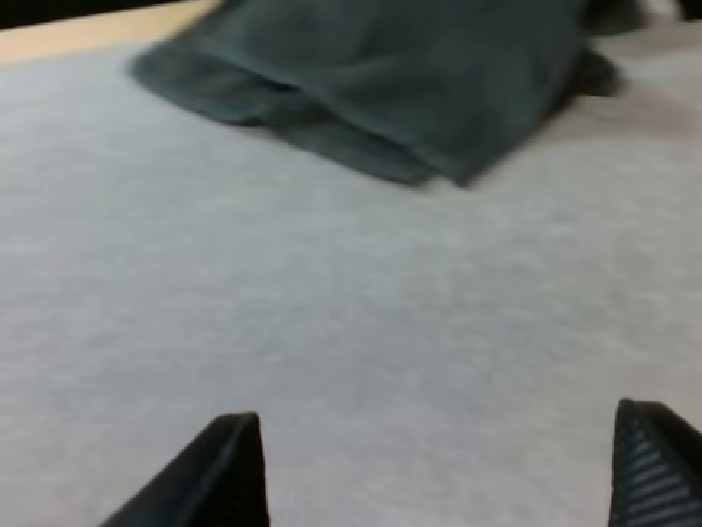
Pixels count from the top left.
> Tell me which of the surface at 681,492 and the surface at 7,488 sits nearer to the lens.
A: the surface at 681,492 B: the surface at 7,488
A
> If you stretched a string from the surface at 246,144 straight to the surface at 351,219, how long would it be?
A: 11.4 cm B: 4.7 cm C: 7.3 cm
A
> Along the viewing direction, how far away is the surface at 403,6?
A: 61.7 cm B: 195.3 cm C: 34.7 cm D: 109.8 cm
A
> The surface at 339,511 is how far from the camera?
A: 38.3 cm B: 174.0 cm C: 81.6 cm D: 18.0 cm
A
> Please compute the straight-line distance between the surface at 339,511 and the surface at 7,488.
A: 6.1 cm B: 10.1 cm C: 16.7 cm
C
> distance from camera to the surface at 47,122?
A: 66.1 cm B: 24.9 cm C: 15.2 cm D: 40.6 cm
A
